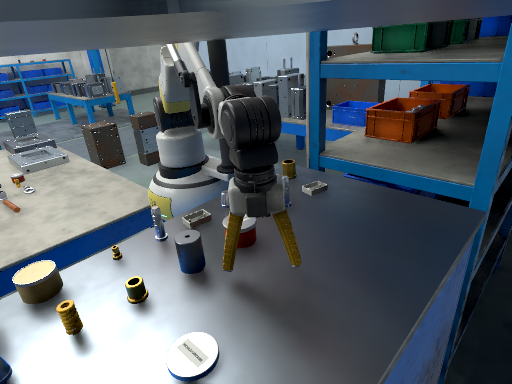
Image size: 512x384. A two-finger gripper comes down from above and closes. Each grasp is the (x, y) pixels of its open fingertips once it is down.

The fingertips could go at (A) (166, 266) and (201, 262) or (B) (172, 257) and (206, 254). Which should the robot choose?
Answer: B

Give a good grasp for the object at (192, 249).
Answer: [[171, 254], [208, 246]]

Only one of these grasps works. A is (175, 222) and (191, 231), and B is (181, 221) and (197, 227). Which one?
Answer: B

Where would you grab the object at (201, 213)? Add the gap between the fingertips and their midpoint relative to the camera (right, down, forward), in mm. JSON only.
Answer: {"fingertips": [[180, 224], [214, 218]], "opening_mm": 83, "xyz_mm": [-142, 72, 800]}

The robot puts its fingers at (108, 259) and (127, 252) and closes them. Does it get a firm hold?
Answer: Yes

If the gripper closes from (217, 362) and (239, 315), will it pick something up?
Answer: No

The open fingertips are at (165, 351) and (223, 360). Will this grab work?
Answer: Yes

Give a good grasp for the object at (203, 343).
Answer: [[160, 368], [224, 346]]

